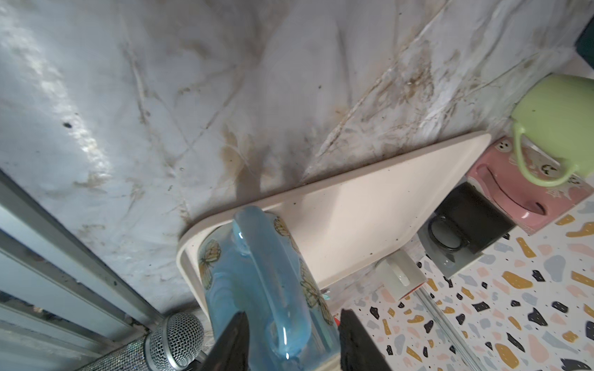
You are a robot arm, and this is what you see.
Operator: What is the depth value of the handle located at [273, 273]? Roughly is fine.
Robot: Close to 5 inches.
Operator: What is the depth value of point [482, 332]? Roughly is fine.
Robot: Close to 29 inches.
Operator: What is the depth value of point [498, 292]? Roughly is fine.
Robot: Close to 26 inches.
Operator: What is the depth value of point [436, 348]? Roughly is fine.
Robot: Close to 32 inches.
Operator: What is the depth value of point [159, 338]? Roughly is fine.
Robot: Close to 9 inches.
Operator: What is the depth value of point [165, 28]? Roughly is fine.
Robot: Close to 4 inches.
